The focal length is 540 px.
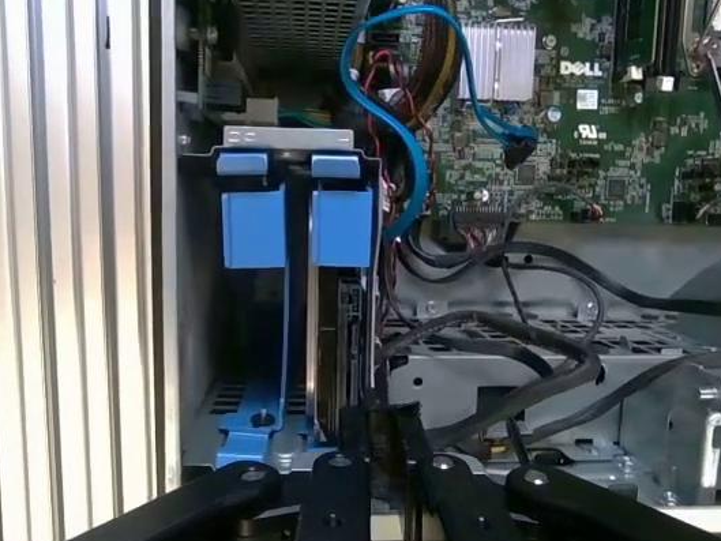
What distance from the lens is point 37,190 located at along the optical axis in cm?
31.6

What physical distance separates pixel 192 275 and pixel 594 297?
26.5cm

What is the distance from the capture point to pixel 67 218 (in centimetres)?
32.0

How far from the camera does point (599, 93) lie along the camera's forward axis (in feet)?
1.089

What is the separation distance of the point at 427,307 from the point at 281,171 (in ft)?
0.590

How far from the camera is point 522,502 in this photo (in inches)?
3.83

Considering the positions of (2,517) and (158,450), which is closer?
(158,450)

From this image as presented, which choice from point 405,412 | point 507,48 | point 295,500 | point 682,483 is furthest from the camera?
point 507,48

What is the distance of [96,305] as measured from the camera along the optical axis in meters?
0.327

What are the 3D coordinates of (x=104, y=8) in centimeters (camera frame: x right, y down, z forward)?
(-15.3, -15.7, 31.1)

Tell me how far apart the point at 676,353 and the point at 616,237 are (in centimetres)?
10.6

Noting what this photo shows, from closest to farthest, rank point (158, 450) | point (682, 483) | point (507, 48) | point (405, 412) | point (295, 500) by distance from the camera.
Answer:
point (295, 500) < point (405, 412) < point (158, 450) < point (682, 483) < point (507, 48)

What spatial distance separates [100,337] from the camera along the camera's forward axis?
12.97 inches

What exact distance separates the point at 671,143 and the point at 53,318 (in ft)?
1.310

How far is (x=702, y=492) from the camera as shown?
0.210 metres

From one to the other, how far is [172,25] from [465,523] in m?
0.158

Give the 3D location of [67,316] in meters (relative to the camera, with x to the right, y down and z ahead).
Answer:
(-0.182, 0.029, 0.326)

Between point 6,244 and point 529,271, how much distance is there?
32.7 centimetres

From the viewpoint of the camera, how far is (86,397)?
1.088ft

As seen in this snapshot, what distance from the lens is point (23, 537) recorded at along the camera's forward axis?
1.096 ft

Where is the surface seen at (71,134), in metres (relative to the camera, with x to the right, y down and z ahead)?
(-0.175, -0.083, 0.316)

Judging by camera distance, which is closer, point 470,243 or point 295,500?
point 295,500
